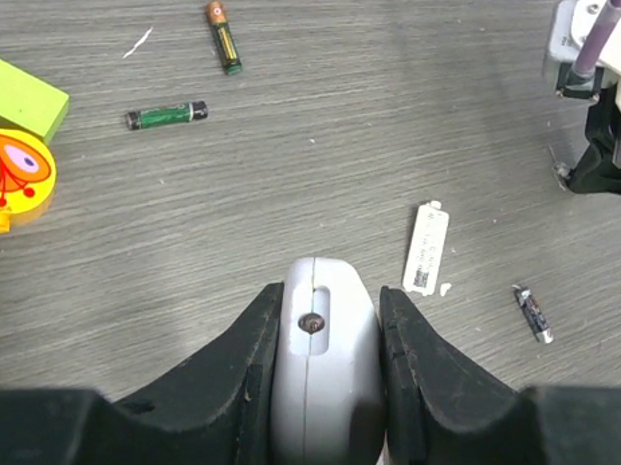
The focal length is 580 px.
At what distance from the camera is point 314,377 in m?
0.100

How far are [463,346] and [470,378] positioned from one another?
31.3 cm

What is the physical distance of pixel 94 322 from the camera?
0.973 ft

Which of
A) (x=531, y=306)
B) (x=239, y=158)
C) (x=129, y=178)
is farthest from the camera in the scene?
(x=531, y=306)

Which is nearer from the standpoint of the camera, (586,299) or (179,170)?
(179,170)

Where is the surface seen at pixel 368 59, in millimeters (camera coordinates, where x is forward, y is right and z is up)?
(389, 40, 117)

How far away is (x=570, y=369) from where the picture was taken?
0.419m

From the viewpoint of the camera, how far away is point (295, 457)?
97mm

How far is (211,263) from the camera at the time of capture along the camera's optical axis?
32.5 centimetres

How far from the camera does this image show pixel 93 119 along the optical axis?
1.025ft

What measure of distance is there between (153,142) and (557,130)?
314mm

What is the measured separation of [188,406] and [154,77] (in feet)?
0.936

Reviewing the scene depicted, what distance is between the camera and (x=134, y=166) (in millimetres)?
317

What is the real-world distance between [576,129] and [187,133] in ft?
1.038

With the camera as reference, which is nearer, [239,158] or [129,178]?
[129,178]

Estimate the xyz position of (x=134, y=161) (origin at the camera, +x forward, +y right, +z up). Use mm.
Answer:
(317, -94, 38)

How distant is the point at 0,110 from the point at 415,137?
0.247m

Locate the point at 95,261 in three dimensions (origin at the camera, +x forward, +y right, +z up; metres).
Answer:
(0.302, -0.109, -0.015)

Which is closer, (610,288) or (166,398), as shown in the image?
(166,398)

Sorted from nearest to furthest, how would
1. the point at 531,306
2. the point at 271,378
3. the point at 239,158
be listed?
the point at 271,378
the point at 239,158
the point at 531,306

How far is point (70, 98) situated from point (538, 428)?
0.317 metres

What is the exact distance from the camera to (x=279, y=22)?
0.367m

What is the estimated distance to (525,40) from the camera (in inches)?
17.87
